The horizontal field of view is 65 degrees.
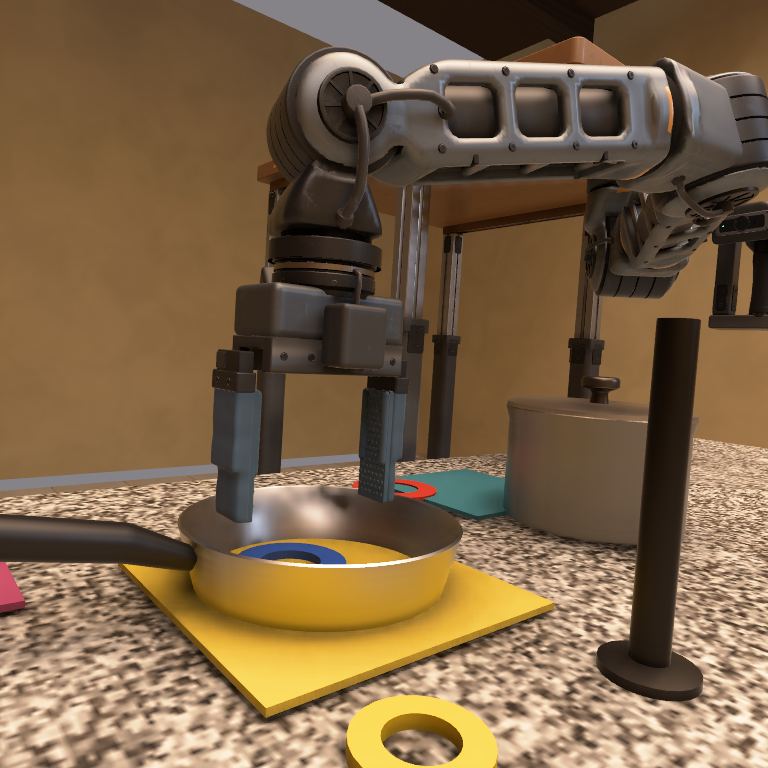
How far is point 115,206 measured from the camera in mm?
4043

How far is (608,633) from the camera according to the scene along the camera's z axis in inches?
13.82

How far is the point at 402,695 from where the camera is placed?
0.26 metres

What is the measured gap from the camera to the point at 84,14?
3836 millimetres

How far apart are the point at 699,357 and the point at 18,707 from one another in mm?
4044

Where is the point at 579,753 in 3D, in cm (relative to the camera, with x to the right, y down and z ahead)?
(7.8, 14.7, 24.1)

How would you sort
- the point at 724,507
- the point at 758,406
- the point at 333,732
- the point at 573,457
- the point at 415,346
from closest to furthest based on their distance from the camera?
the point at 333,732 < the point at 573,457 < the point at 724,507 < the point at 415,346 < the point at 758,406

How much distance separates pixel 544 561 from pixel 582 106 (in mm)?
332

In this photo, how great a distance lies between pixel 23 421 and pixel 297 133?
4134 mm

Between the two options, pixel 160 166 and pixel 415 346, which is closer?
pixel 415 346

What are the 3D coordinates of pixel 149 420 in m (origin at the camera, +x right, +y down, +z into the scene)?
(-1.669, 0.260, 4.300)

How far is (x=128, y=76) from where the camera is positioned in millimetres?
4030

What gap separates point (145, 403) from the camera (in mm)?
4273

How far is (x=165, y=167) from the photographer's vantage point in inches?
166.57

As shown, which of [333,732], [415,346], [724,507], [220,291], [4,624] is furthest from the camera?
[220,291]

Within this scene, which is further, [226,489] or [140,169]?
[140,169]

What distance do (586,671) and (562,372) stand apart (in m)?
4.32

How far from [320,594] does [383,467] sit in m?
0.11

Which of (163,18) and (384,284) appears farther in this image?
(384,284)

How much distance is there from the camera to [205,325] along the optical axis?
14.790 feet

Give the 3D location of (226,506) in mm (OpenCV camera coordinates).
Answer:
(-89, 69, 341)

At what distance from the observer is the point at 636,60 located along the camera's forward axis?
13.264 ft

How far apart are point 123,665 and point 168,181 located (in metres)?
4.49
